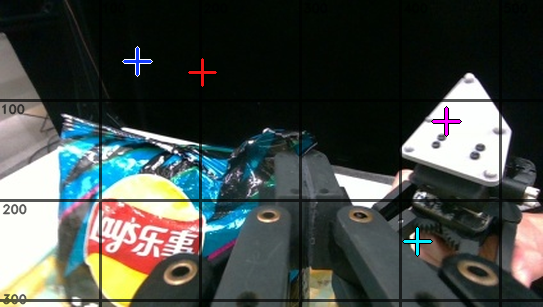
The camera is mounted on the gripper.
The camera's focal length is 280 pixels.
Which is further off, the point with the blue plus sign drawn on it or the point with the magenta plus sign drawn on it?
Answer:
The point with the blue plus sign drawn on it
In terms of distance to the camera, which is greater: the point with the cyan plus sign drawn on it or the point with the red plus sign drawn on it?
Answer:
The point with the red plus sign drawn on it
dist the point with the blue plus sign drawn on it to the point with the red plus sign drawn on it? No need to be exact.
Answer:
0.4 meters
